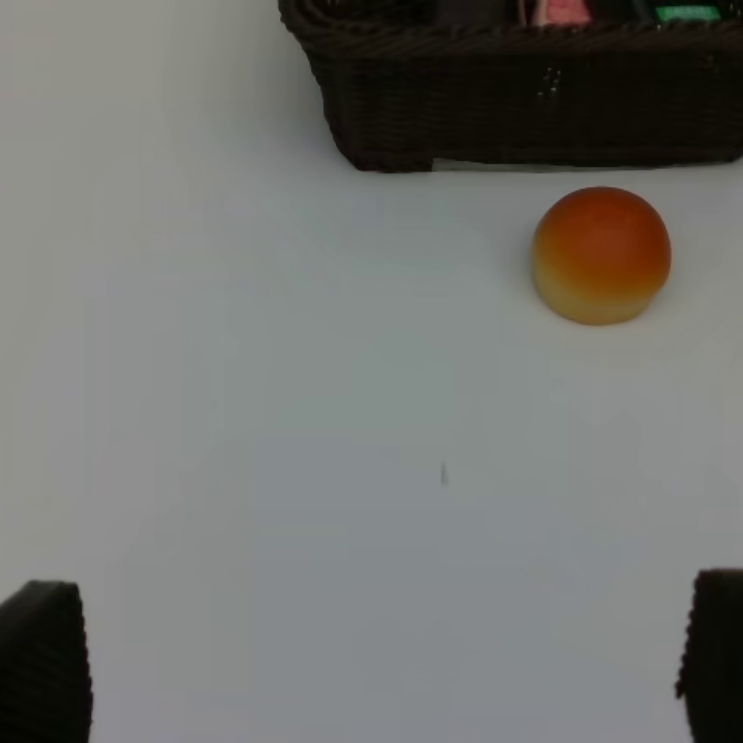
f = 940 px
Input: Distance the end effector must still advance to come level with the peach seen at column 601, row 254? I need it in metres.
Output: About 0.33 metres.
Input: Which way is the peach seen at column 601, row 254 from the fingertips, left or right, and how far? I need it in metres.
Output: Right 0.11 metres.
